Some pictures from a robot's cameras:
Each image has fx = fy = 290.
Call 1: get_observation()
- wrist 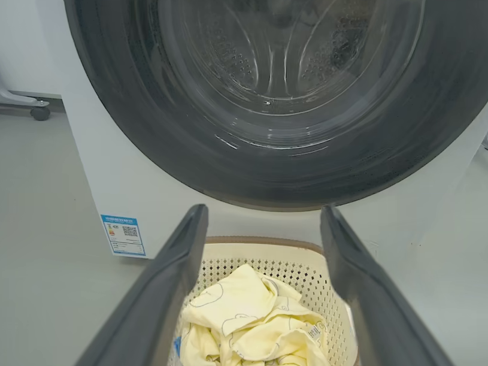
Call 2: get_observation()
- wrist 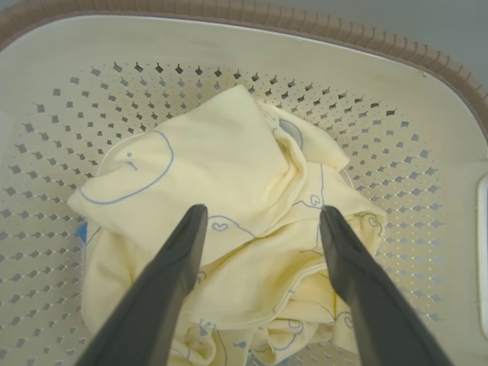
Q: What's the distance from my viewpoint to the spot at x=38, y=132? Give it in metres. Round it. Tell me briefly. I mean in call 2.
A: Roughly 0.18 meters from the viewpoint.
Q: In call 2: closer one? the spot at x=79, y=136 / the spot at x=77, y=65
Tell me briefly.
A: The nearer one is the spot at x=77, y=65.
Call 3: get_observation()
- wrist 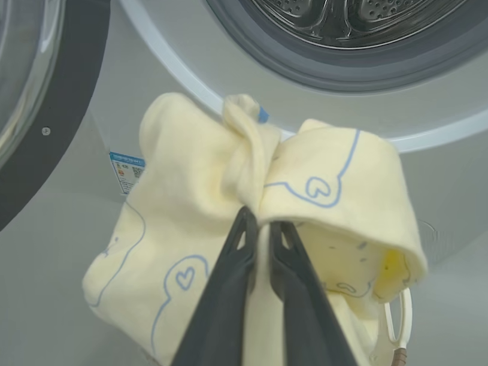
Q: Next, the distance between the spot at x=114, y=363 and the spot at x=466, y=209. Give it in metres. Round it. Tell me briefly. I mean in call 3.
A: About 0.50 meters.
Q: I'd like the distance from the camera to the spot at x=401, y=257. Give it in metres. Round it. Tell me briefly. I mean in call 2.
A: 0.19 meters from the camera.
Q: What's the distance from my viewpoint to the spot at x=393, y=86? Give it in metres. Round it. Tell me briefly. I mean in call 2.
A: About 0.16 meters.
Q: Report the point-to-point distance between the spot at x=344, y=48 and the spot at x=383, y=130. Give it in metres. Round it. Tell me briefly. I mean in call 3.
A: Around 0.10 meters.
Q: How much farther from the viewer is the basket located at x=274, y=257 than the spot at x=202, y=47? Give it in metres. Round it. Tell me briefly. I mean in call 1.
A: About 0.14 meters further away.
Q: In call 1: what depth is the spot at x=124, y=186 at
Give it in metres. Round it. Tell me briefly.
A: About 0.48 meters.
